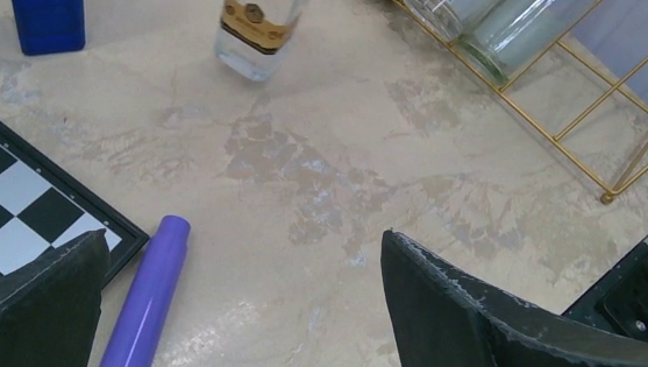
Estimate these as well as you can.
Is there a purple cylinder in view? Yes or no? -> yes
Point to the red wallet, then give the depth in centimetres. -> I can't spot any red wallet.
How far does the camera sit from the spot at pixel (x=372, y=169) in centimetres? Tell me briefly. -> Depth: 51.8 centimetres.
